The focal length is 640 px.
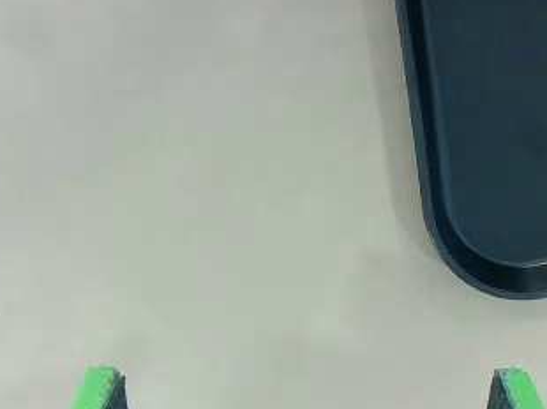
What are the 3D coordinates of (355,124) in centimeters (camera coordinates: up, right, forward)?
(3.9, 3.9, 30.2)

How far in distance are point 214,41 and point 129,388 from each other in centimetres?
19.1

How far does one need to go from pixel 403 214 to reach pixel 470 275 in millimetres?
46

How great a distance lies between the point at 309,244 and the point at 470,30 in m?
0.131

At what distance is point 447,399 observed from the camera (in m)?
0.341

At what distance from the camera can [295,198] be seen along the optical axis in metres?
0.311

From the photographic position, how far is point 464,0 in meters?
0.284

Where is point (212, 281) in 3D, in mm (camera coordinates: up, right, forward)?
(-39, -31, 322)

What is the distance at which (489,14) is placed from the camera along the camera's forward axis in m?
0.285

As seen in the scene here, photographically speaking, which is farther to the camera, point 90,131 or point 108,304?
point 108,304

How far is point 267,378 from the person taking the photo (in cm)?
33.6

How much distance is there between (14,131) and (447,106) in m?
0.214

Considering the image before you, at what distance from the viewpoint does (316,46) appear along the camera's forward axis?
293 mm

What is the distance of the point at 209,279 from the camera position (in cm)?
32.2

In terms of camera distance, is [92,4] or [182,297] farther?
[182,297]

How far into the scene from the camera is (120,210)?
313 mm

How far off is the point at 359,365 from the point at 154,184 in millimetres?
145

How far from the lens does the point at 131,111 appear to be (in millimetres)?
301

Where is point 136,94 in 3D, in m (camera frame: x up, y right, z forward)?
(0.053, -0.066, 0.299)

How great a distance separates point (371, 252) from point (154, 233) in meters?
0.110
